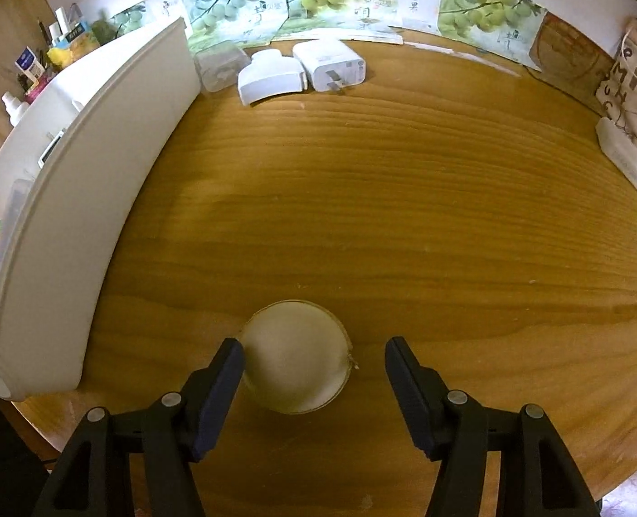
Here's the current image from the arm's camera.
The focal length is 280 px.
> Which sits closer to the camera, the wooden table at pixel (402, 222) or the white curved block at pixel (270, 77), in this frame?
the wooden table
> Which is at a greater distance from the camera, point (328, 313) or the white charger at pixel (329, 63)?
the white charger at pixel (329, 63)
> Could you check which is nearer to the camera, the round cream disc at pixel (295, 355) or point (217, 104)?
the round cream disc at pixel (295, 355)
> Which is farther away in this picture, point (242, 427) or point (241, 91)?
point (241, 91)
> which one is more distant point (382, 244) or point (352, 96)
point (352, 96)
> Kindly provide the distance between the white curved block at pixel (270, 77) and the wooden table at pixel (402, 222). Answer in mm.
about 151 mm
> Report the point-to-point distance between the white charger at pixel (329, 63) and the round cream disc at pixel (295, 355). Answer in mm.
about 206 mm
